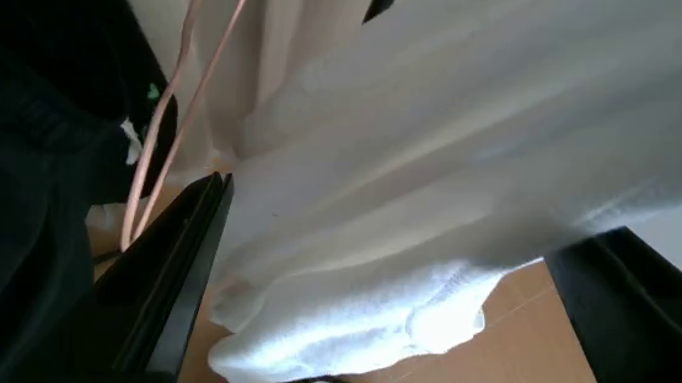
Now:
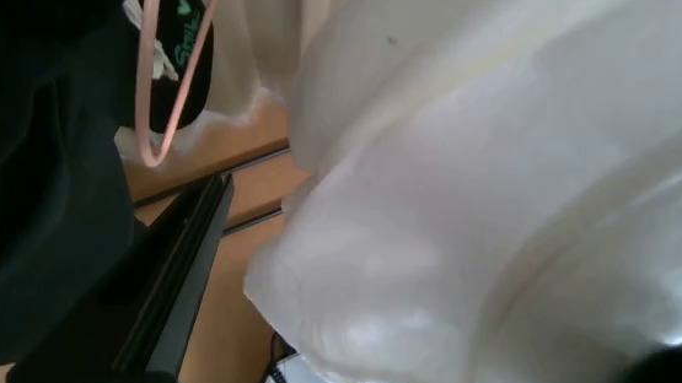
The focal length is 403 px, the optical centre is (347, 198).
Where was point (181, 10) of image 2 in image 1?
[150, 95]
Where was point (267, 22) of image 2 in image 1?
[222, 97]
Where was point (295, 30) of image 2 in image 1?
[249, 105]
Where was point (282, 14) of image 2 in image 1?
[237, 91]
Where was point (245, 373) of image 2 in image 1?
out of view
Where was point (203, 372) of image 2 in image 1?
out of view
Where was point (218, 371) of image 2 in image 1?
out of view
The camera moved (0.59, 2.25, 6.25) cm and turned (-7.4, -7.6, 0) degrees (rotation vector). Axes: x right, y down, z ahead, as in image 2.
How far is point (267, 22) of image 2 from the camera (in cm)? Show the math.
Match in image 1: (222, 97)
Lens distortion: small
With the camera's turn undone = (222, 97) rotated by (7.4, 7.6, 0) degrees = (275, 44)
Disparity in y = 44 - 22 = 22 px
Pixels from centre = 44 - 198 = -154 px
Depth = (focal length · move down - pixels from centre · move ahead) / disparity = (403 · 2.25 - (-154) · 6.25) / 22 = (906.75 - (-962.5)) / 22 = 1869.25 / 22 = 85.0 cm
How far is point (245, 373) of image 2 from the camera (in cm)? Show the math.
Match in image 1: out of view, so can't triangulate
Depth ≈ 107.3 cm
